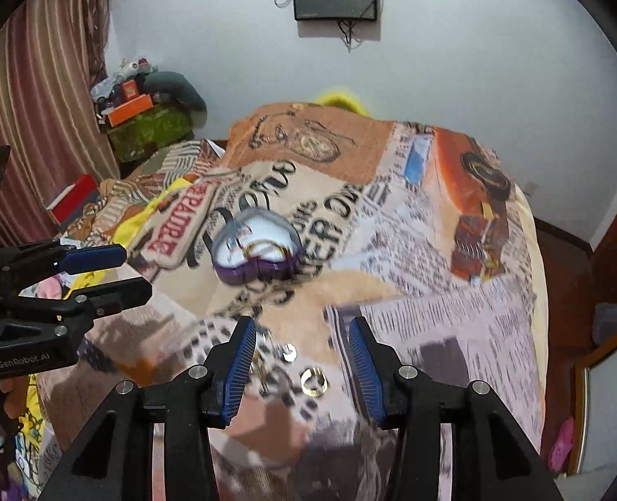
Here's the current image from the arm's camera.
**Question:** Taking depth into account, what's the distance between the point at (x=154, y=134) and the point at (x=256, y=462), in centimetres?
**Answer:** about 164.9 centimetres

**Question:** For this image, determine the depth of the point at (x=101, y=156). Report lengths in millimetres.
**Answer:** about 1205 millimetres

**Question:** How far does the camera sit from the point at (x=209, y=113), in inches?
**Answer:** about 56.3 inches

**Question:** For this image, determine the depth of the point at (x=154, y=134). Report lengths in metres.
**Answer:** about 1.214 metres

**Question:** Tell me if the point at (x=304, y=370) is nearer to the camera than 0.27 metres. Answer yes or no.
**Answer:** yes

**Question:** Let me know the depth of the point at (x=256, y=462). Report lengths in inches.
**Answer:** about 4.6 inches

